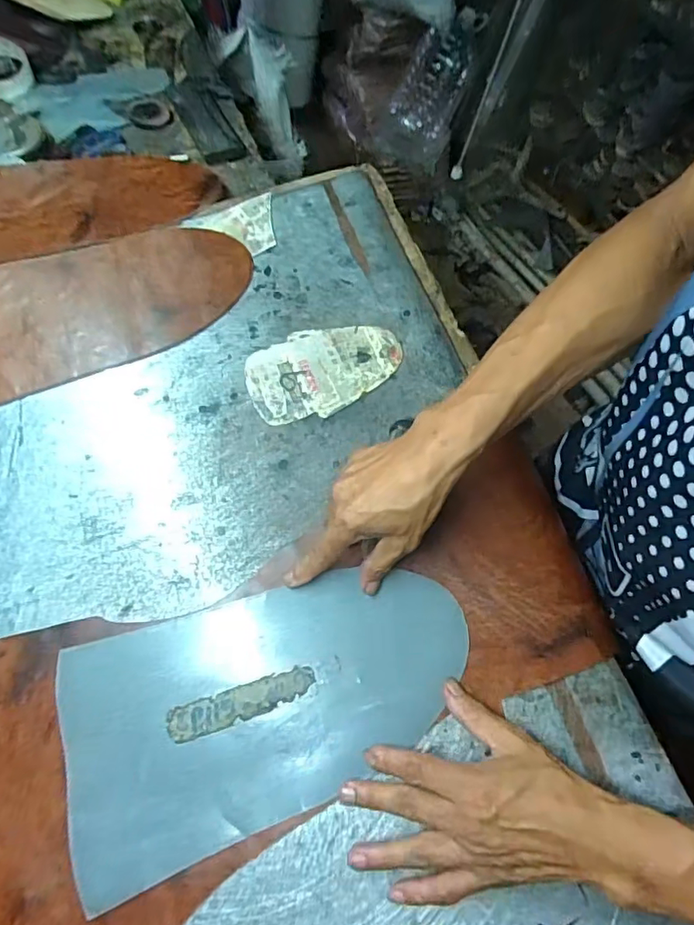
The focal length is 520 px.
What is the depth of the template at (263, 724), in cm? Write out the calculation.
Opposite edges: (66, 781), (466, 667)
True size ≈ 31.5 cm
Apparent size = √((466 − 66)² + (781 − 667)²) = 416 px
Distance from the camera = focal length × true size ÷ apparent size = 520 × 31.5 ÷ 416 = 39.4 cm
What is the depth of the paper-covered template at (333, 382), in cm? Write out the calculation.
Opposite edges: (244, 382), (403, 356)
True size ≈ 15.9 cm
Apparent size = √((403 − 244)² + (382 − 356)²) = 161 px
Distance from the camera = focal length × true size ÷ apparent size = 520 × 15.9 ÷ 161 = 51.4 cm
